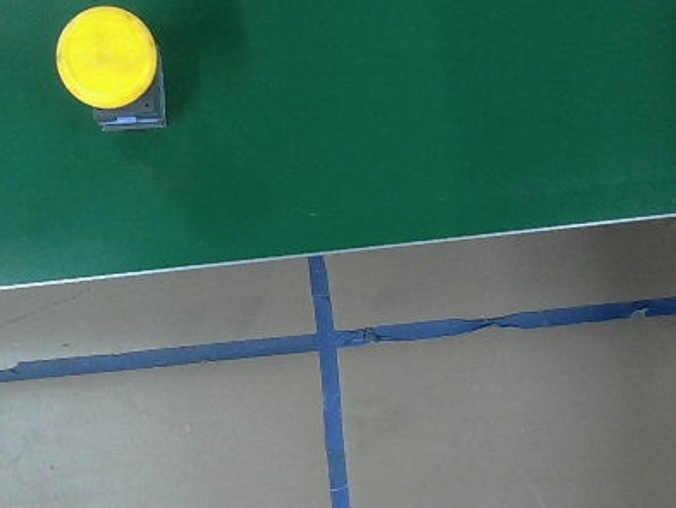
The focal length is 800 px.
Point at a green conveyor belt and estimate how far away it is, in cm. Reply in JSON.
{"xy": [597, 66], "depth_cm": 38.0}
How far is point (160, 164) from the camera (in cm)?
38.2
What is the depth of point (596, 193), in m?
0.378
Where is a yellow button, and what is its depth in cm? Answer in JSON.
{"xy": [105, 49], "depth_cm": 31.8}
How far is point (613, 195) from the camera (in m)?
0.378
